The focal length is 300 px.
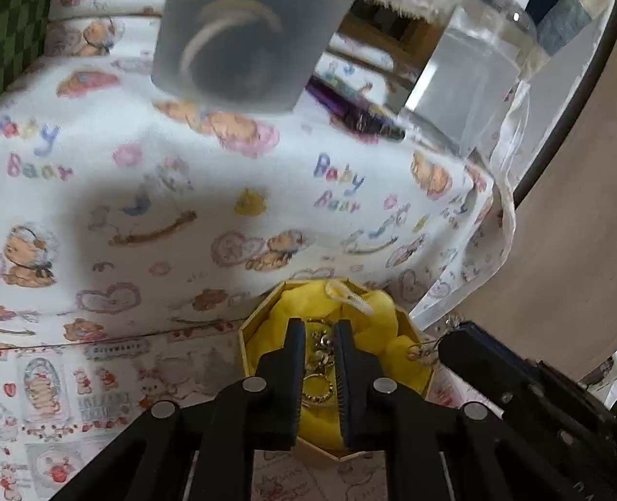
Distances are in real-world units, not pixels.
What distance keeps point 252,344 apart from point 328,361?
0.165 feet

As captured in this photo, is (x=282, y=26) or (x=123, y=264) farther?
(x=123, y=264)

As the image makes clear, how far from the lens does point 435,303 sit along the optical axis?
356 millimetres

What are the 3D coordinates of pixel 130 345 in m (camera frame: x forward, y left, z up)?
(0.155, 0.111, -0.059)

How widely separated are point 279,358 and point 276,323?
0.091 metres

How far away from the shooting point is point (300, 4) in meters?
0.083

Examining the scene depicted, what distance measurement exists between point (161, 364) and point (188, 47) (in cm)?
16.9

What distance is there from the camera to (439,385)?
9.21 inches

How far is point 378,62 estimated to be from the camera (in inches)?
8.45

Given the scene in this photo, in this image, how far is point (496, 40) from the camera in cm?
15.4

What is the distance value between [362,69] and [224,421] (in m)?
0.250

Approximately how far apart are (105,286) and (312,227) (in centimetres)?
10.9

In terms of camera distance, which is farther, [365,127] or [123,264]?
[365,127]

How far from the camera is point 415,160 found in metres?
0.158

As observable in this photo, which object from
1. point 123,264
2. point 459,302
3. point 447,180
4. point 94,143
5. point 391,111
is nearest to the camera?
point 94,143

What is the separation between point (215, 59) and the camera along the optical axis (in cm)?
9.2

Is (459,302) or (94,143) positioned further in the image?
(459,302)

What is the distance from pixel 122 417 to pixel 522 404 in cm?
19.7

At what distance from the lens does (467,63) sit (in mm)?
170

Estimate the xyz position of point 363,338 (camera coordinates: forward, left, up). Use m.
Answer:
(0.190, -0.036, -0.058)

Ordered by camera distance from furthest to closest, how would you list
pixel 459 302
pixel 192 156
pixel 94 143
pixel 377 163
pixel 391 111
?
pixel 459 302, pixel 391 111, pixel 377 163, pixel 192 156, pixel 94 143

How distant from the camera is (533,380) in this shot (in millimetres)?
89

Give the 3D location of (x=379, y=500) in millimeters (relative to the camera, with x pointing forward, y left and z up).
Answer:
(135, -44, -159)
